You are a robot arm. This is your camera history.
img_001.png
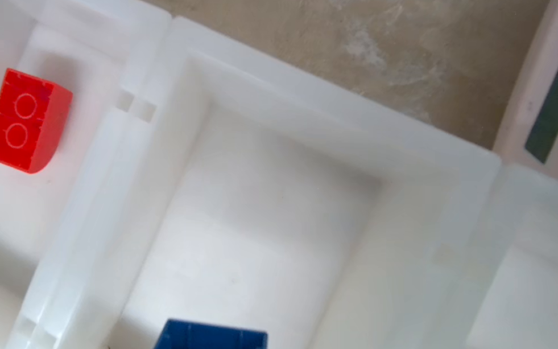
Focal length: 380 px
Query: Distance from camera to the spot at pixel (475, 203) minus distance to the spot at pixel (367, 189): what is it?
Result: -2.9 in.
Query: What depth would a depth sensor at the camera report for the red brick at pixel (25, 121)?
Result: 7.2 in.
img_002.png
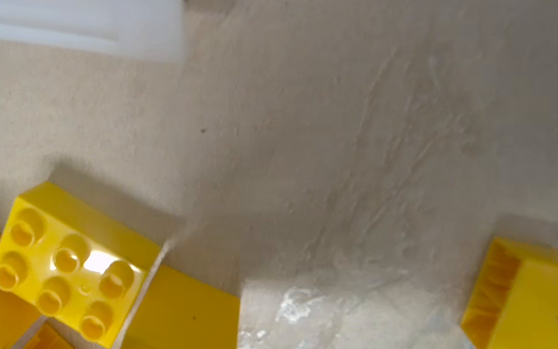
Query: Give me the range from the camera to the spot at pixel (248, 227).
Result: 5.2 in.
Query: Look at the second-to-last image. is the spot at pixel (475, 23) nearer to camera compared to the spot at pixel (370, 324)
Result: No.
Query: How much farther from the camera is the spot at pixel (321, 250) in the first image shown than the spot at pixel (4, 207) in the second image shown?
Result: 3.3 in.
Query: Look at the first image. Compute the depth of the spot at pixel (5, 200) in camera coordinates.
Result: 8.0 in.
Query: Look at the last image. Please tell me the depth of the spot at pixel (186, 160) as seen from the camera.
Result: 5.0 in.
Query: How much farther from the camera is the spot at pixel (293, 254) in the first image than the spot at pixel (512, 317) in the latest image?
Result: 3.3 in.
